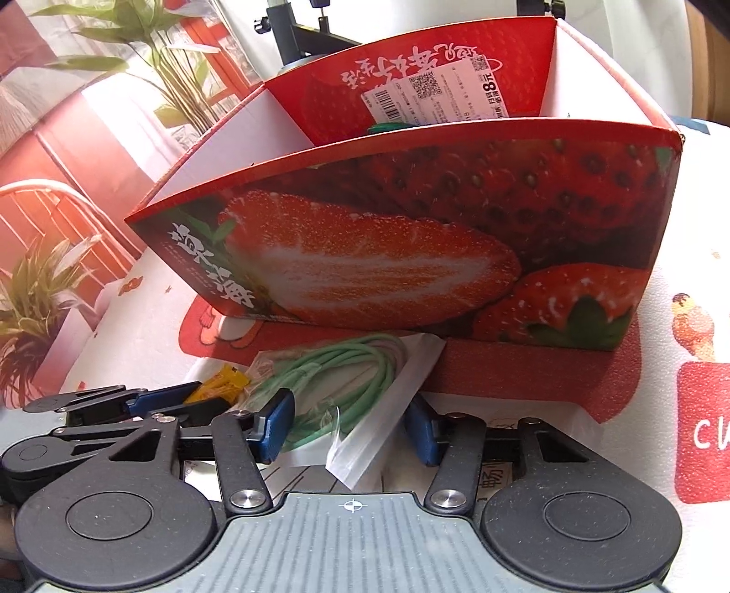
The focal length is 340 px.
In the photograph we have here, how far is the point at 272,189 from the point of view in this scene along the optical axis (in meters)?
0.130

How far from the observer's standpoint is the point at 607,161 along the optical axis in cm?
6.8

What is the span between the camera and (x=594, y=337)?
137 mm

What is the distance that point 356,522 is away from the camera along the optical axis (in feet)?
0.187

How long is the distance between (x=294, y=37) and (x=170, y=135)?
0.414 m

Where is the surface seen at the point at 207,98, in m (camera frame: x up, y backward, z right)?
(0.443, -0.538, -0.288)

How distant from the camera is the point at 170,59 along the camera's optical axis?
440 mm

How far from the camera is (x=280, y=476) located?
0.539 ft

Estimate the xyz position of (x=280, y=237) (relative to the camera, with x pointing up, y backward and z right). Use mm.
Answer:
(38, -156, -33)

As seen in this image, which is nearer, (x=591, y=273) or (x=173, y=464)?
(x=173, y=464)

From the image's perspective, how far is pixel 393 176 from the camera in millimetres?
106

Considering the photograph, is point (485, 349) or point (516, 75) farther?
point (516, 75)

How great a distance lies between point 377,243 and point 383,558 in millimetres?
116

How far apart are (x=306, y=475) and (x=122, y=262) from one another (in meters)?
0.495

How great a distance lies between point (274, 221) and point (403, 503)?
126mm

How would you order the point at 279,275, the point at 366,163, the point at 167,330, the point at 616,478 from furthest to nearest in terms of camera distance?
the point at 167,330
the point at 279,275
the point at 366,163
the point at 616,478

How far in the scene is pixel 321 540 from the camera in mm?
52

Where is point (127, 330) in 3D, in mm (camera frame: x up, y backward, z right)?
(-16, -365, -281)

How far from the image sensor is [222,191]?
0.459 ft

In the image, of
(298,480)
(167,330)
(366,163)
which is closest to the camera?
(366,163)

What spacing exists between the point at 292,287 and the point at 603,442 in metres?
0.187

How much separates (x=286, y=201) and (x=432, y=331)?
0.344ft

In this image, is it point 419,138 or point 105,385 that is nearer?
point 419,138
